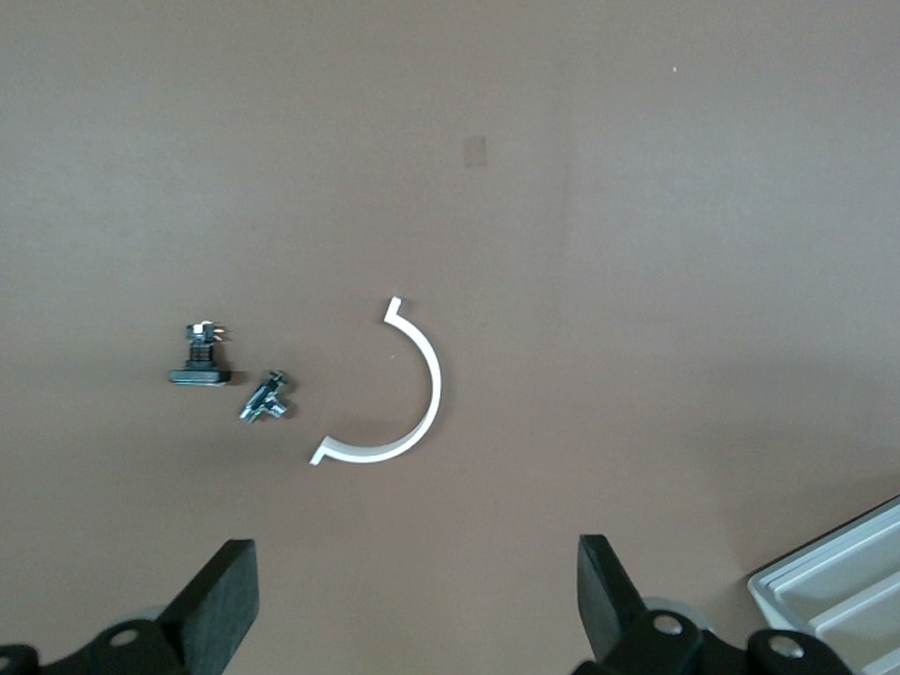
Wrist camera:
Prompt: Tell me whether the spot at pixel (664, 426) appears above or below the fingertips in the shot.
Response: above

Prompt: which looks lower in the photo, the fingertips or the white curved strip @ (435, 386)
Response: the fingertips

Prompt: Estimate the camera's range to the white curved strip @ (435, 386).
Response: 22.5 inches

